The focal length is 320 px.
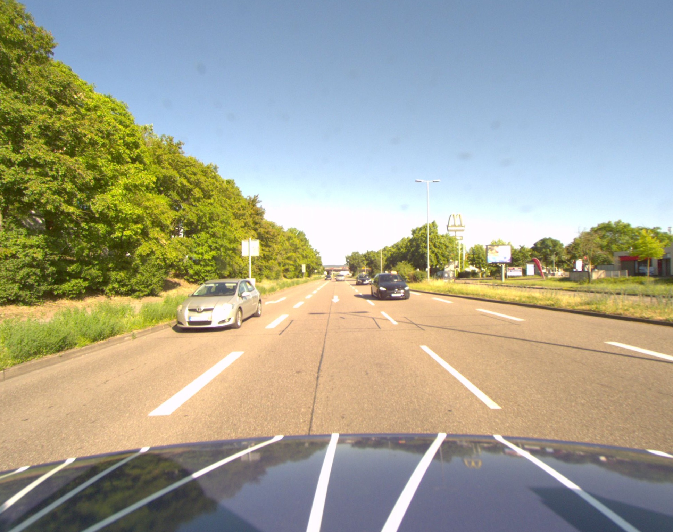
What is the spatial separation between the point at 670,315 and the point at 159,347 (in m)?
13.7

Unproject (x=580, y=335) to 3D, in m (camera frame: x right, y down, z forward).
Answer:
(6.10, 1.73, 7.85)

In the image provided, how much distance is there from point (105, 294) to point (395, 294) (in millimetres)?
14346

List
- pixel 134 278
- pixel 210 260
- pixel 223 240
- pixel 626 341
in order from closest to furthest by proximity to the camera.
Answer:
1. pixel 626 341
2. pixel 134 278
3. pixel 223 240
4. pixel 210 260

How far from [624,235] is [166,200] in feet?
246

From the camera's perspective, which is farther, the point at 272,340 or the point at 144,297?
the point at 144,297

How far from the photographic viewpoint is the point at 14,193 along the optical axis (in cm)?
1005

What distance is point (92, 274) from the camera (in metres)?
12.7

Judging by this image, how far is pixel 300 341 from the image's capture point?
7823mm

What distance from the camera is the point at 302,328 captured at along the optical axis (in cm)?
983

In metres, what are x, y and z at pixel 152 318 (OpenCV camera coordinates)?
(-5.55, 1.58, 9.50)

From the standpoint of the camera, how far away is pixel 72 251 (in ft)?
40.3

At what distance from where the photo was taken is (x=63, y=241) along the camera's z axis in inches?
455

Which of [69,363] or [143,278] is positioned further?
[143,278]

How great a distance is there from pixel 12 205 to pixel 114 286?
5200mm

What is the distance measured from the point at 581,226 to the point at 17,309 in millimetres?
44326

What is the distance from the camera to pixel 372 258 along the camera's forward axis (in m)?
66.3

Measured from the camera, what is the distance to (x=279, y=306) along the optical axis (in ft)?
55.7

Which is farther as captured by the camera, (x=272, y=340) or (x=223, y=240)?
(x=223, y=240)

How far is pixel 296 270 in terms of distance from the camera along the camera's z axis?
256 feet

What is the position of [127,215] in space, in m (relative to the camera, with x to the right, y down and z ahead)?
(-8.01, -1.92, 12.17)

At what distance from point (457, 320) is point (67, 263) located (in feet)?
50.1

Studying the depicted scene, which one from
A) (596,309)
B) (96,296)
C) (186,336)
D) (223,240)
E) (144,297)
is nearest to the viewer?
(186,336)
